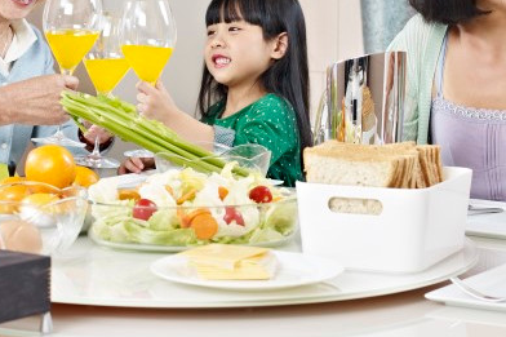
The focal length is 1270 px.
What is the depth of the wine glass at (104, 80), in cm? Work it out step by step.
Edge pixels: (108, 13), (101, 169)
Physical size ≈ 25.2 cm
Apparent size = sqrt((108 - 101)^2 + (169 - 13)^2) = 156 px
Depth = focal length * physical size / apparent size = 1270 * 25.2 / 156 = 205.2 cm
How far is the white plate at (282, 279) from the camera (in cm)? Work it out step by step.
Edge pixels: (153, 274), (345, 269)
Physical size ≈ 20.4 cm
Apparent size = sqrt((345 - 153)^2 + (274 - 269)^2) = 192 px
Depth = focal length * physical size / apparent size = 1270 * 20.4 / 192 = 134.9 cm
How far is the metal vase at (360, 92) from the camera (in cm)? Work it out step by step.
Edge pixels: (363, 55), (363, 144)
Physical size ≈ 12.1 cm
Apparent size = 144 - 55 = 89 px
Depth = focal length * physical size / apparent size = 1270 * 12.1 / 89 = 172.7 cm
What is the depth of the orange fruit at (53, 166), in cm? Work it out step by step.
Edge pixels: (24, 166), (77, 166)
Physical size ≈ 7.2 cm
Apparent size = 77 - 24 = 53 px
Depth = focal length * physical size / apparent size = 1270 * 7.2 / 53 = 172.5 cm
